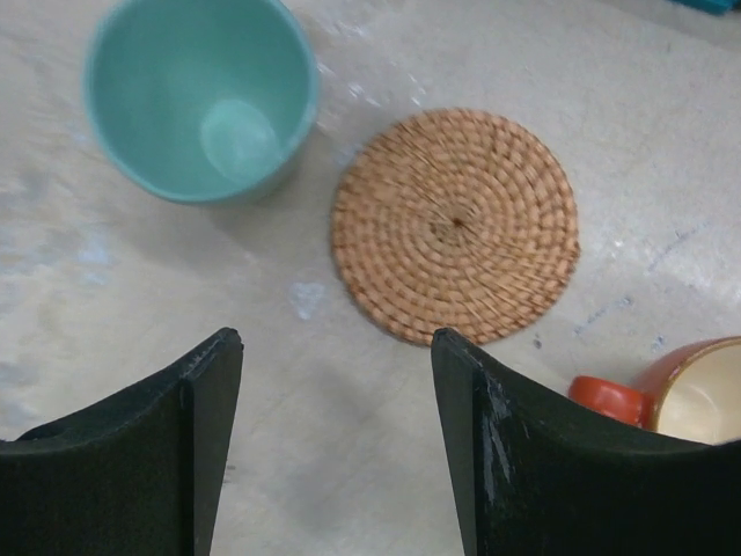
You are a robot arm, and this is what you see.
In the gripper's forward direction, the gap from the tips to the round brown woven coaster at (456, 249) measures 2.7 in.
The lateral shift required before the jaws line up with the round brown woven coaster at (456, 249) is 2.0 in to the right.
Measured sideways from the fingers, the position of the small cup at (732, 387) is 4.9 in to the right.
